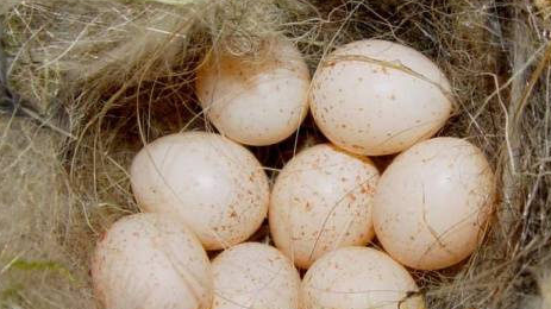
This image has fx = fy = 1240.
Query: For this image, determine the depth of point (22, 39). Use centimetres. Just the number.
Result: 13.4
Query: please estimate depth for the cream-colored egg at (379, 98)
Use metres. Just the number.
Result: 0.136
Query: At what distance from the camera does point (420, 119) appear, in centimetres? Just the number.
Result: 13.8
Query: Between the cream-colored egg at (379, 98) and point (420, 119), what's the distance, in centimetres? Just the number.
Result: 0.6
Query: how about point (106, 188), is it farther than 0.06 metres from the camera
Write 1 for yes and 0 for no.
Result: 1
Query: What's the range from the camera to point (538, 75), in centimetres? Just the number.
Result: 12.7
